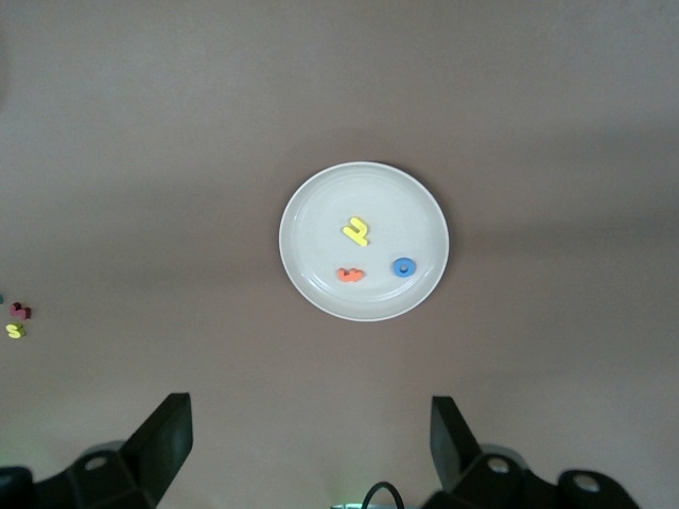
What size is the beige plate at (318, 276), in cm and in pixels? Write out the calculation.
Real span ≈ 19.8 cm
Edges: (279, 242), (449, 242)
Span in pixels = 449 − 279 = 170 px
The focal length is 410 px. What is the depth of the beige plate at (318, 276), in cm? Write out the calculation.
Depth = focal length × real span ÷ span in pixels = 410 × 19.8 ÷ 170 = 47.8 cm
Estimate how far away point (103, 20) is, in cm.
44.9
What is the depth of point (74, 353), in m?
0.639
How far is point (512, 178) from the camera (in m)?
0.450
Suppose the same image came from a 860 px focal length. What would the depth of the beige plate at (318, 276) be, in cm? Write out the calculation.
Depth = focal length × real span ÷ span in pixels = 860 × 19.8 ÷ 170 = 100.2 cm
